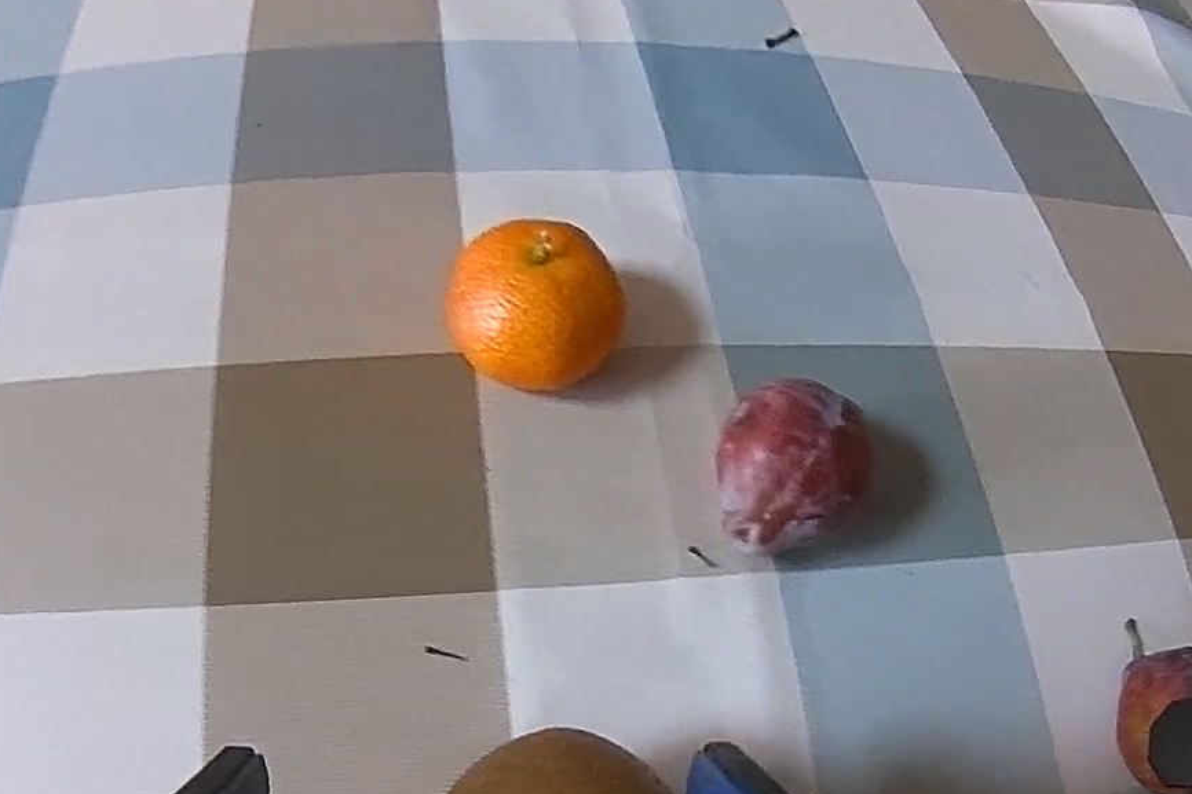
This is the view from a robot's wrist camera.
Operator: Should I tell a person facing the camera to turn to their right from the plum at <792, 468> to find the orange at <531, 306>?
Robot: Yes
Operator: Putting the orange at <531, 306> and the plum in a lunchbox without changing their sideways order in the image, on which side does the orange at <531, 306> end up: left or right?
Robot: Left
